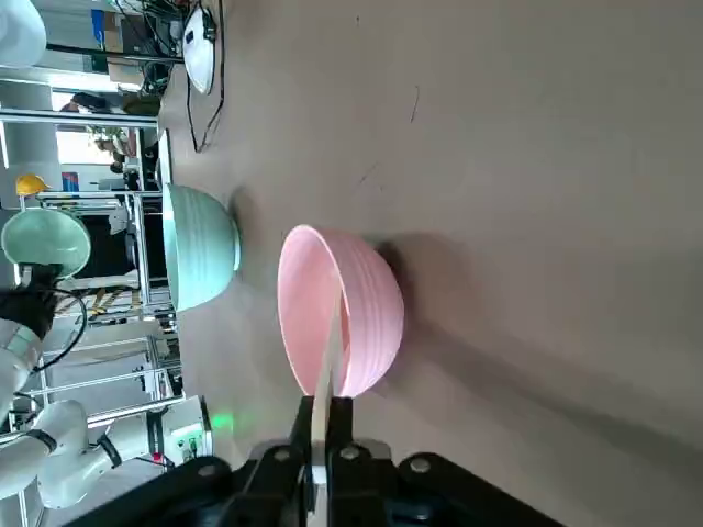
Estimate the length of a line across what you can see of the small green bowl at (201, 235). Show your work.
Physical size: about 16.1 cm
Edge pixels: (196, 192), (208, 300)
Size in the image = sqrt((208 - 196)^2 + (300 - 192)^2) = 109 px
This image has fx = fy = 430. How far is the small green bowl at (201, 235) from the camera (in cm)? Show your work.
Distance = focal length * physical size / size in the image = 430 * 16.1 / 109 = 63.5 cm
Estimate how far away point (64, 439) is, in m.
1.00
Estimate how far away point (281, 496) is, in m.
0.09
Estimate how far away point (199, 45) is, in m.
0.70
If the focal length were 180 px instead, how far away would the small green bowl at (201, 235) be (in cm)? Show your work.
Distance = focal length * physical size / size in the image = 180 * 16.1 / 109 = 26.6 cm
